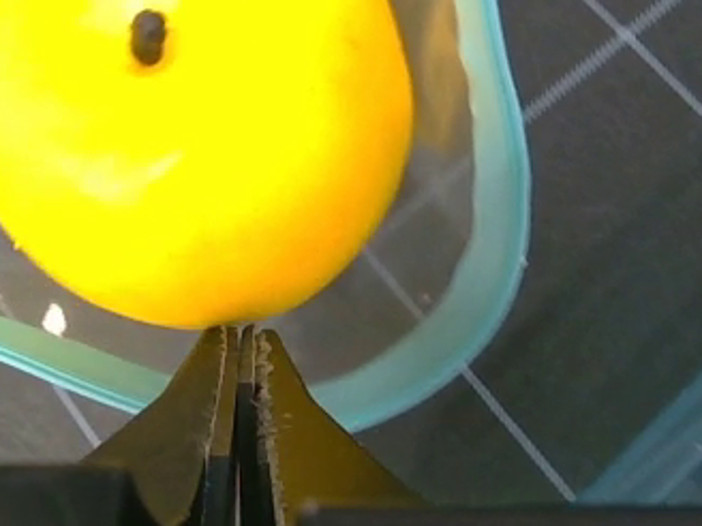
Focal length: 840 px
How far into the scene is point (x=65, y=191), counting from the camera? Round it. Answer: 12 centimetres.
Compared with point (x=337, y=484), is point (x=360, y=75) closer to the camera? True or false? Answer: False.
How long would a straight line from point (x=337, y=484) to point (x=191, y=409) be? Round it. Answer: 3 centimetres.
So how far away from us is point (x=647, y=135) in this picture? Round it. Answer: 27 centimetres.
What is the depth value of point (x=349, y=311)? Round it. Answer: 27 centimetres.
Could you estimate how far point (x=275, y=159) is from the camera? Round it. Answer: 12 centimetres.
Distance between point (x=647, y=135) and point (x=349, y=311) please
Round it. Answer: 11 centimetres.
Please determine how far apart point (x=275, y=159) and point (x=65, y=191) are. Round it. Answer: 3 centimetres.
